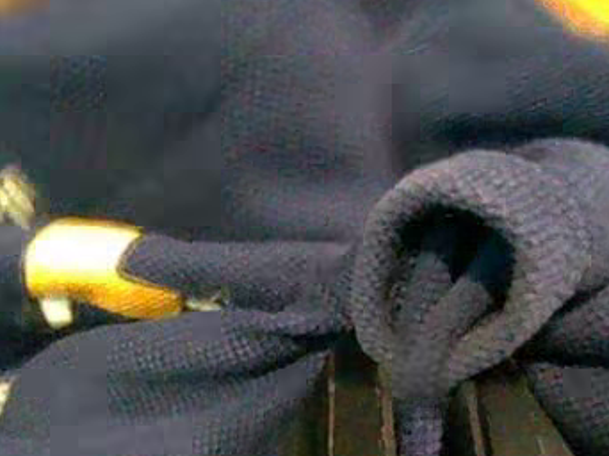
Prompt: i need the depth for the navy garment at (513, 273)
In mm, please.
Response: About 78 millimetres

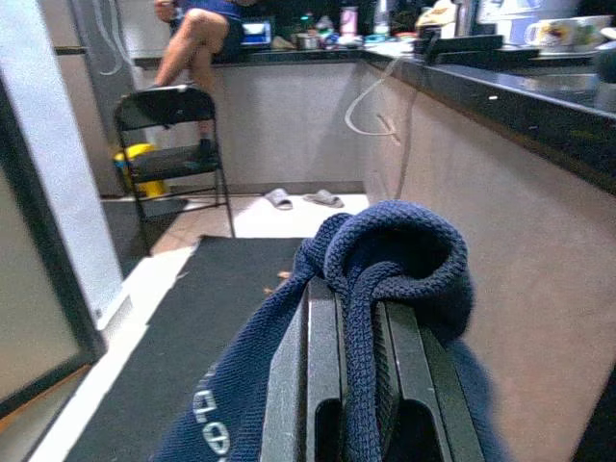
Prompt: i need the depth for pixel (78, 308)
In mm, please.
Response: About 1071 millimetres

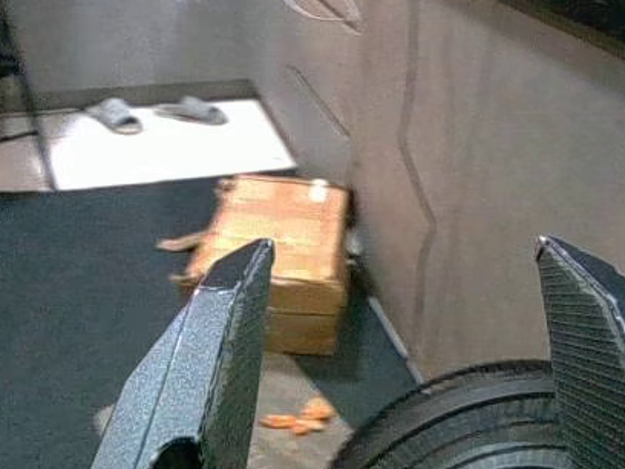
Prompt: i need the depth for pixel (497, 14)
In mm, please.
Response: About 783 millimetres

